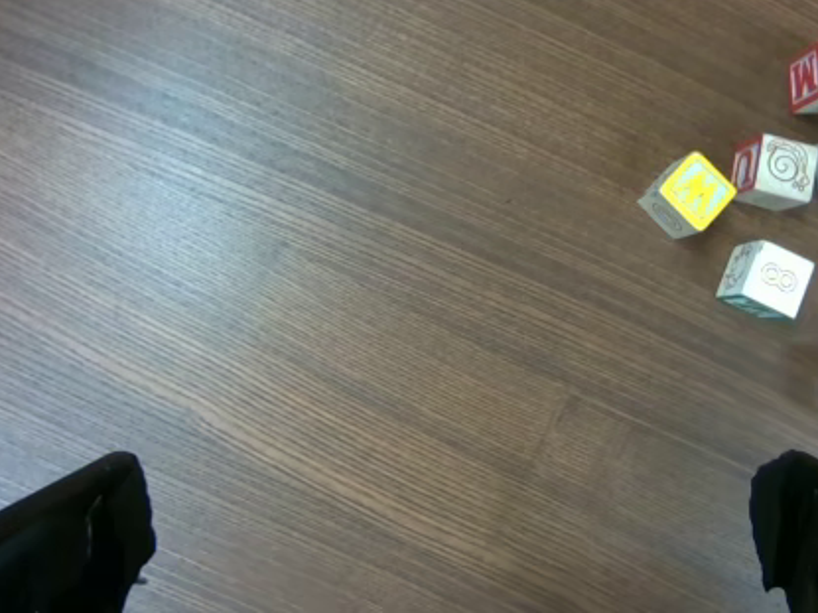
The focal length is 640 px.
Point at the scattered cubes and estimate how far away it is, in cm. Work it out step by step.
Position in the image: (777, 170)
Edge pixels: (735, 163), (813, 182)
Span in the image = sqrt((813 - 735)^2 + (182 - 163)^2) = 80 px
True span: about 3.8 cm
Distance = focal length * true span / span in the image = 640 * 3.8 / 80 = 30.4 cm
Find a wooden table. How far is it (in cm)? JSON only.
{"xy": [225, 200], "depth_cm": 32.4}
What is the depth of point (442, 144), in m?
0.337
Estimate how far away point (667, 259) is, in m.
0.340
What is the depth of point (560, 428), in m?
0.326
